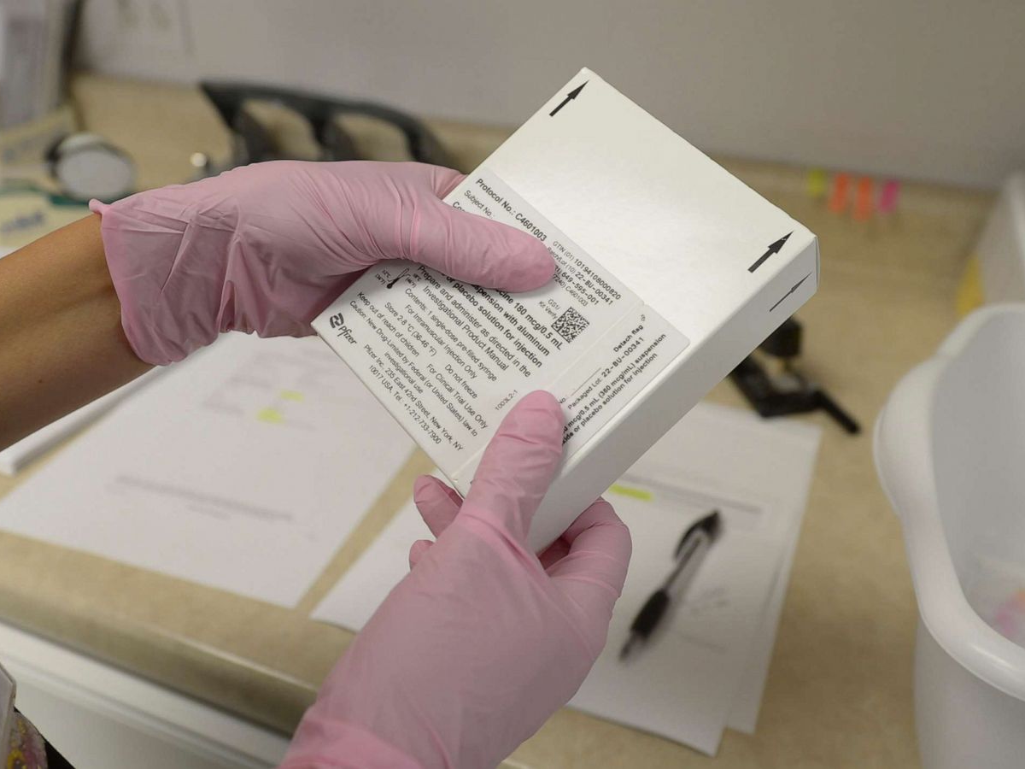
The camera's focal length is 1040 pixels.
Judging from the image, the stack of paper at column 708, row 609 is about 250 mm long.
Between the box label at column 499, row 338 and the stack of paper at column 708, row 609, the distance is 192 mm.
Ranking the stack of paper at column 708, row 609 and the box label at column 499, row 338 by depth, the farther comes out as the stack of paper.
